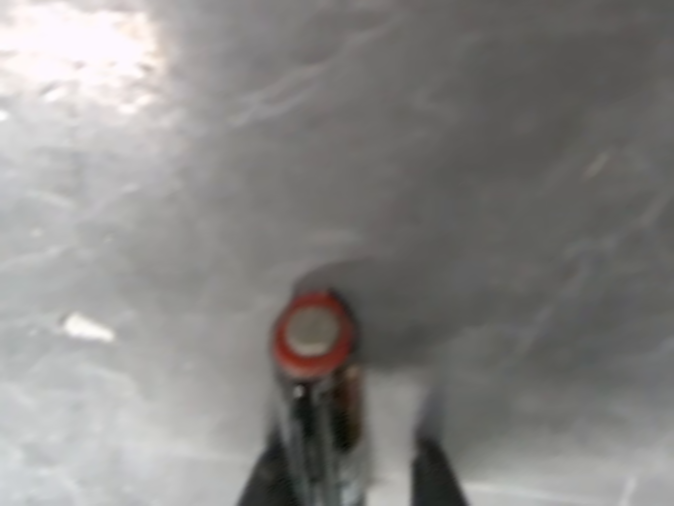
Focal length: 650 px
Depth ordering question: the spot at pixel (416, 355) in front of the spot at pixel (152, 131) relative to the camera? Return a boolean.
false
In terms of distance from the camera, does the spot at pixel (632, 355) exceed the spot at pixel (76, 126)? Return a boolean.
true
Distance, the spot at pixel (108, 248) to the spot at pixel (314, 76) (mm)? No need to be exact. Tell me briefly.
32 mm
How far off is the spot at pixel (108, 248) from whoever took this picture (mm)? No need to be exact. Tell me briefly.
Roughly 75 mm.
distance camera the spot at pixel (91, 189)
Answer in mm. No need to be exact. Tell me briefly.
Looks like 70 mm.
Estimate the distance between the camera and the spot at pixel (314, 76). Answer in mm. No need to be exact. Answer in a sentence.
The camera is 59 mm from the spot at pixel (314, 76).
